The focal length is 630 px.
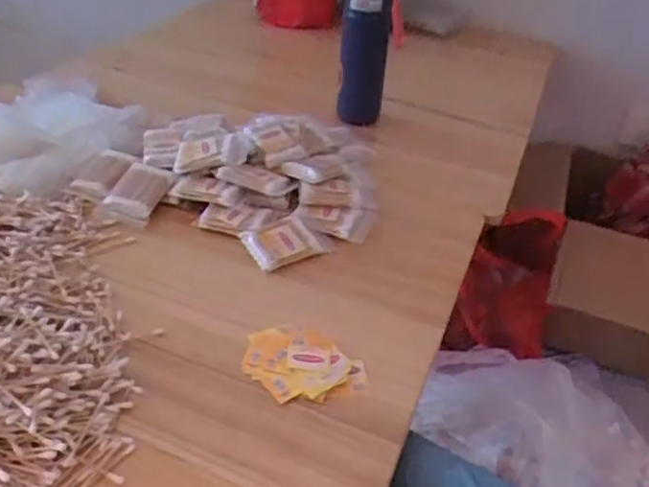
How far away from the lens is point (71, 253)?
64.6cm

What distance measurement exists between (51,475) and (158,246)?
0.277m

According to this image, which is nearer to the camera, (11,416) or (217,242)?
(11,416)

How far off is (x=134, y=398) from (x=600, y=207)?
3.756 ft

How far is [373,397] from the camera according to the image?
556 millimetres

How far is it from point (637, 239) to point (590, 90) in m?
0.316

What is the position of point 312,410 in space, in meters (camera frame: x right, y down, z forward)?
(-0.010, 0.141, 0.535)

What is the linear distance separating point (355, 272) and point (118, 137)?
377 mm

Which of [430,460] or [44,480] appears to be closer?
[44,480]

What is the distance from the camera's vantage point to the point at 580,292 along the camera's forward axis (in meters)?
1.168

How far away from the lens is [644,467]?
94.5 centimetres

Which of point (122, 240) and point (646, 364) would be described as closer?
point (122, 240)

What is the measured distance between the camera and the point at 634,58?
134.0 cm

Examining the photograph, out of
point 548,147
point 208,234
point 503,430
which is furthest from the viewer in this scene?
point 548,147

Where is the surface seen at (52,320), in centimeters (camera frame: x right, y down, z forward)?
(-24.2, 6.9, 54.9)

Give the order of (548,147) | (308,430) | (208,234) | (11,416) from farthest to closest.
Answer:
(548,147) > (208,234) > (308,430) > (11,416)

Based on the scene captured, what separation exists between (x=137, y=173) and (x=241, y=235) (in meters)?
0.160

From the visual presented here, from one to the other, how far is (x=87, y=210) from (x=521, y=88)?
2.686 feet

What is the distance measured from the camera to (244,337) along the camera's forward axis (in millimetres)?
594

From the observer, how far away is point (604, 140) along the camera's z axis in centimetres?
134.8

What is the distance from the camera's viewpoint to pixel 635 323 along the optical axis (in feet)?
3.831

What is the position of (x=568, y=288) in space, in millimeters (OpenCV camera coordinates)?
(435, 80, 1164)

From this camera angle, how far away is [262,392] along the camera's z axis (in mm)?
547
